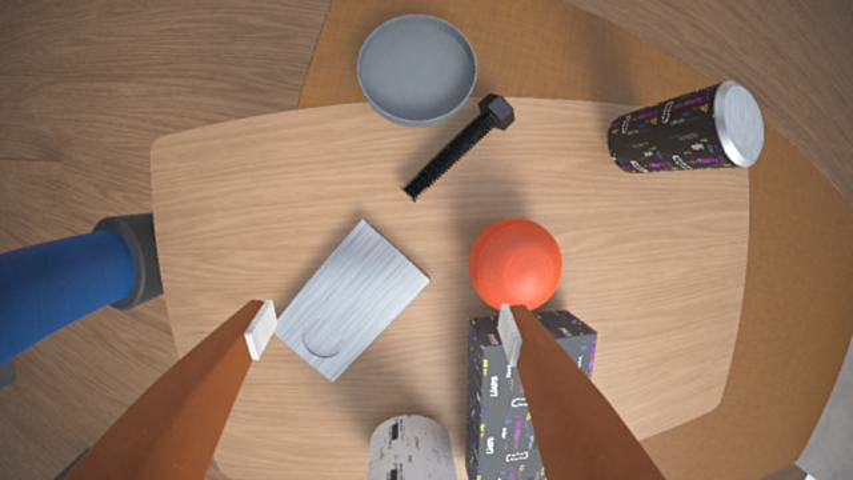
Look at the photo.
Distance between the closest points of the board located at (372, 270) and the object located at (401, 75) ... 8 centimetres
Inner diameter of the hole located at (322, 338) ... 3 centimetres
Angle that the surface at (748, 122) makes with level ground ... 0 deg
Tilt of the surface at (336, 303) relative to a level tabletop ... 0 deg
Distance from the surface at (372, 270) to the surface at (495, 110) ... 15 centimetres
